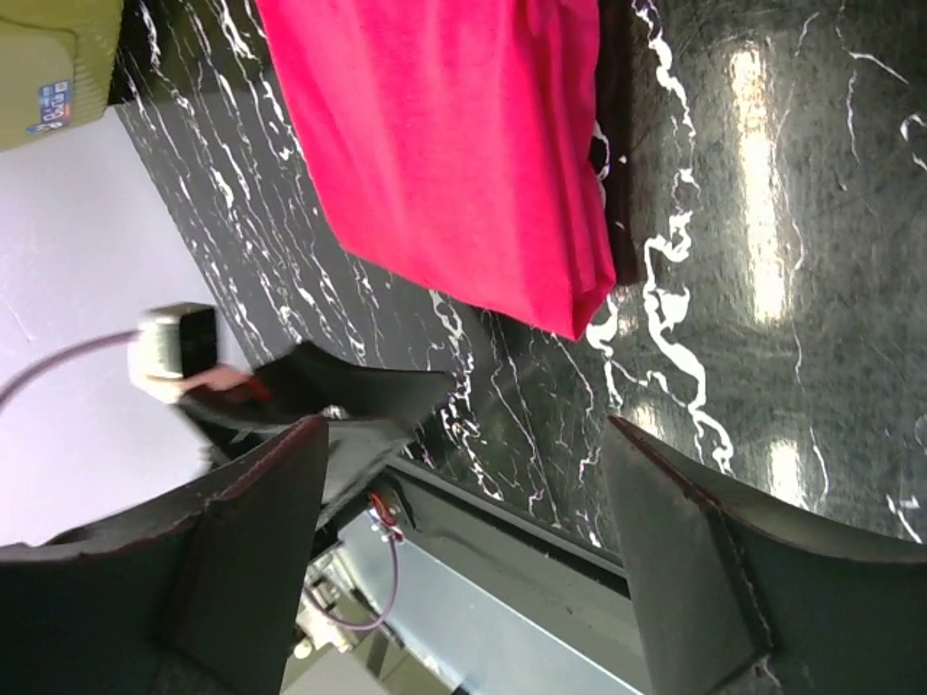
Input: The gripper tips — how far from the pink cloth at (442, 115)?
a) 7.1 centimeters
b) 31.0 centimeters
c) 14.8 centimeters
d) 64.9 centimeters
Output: c
